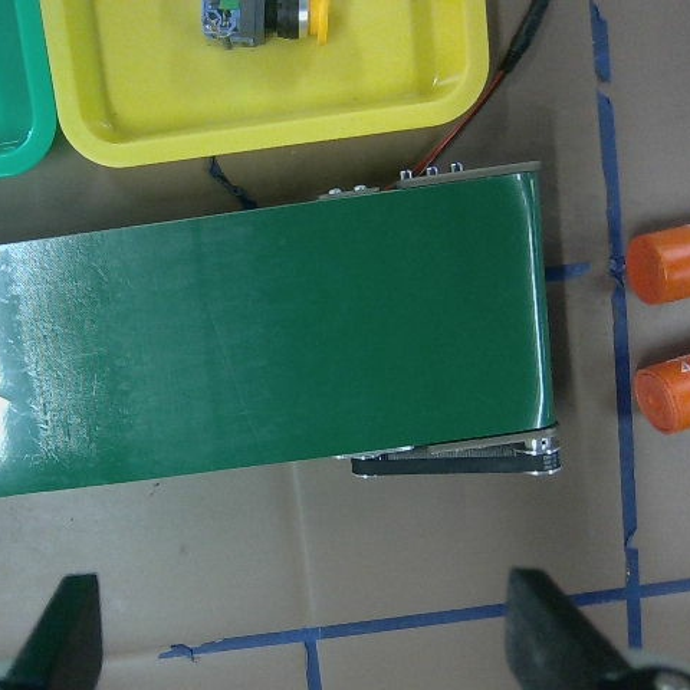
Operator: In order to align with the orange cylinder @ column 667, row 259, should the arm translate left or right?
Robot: Right for the orange cylinder @ column 667, row 259.
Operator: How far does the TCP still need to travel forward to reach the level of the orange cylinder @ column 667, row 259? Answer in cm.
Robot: The orange cylinder @ column 667, row 259: 27.7 cm.
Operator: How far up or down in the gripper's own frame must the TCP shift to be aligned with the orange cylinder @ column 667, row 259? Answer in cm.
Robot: Go 8.8 cm up.
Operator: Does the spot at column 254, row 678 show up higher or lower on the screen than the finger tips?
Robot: In the photo, the spot at column 254, row 678 appears lower than the finger tips.
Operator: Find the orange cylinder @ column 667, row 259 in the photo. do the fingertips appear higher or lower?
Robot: In the photo, the fingertips appear lower than the orange cylinder @ column 667, row 259.
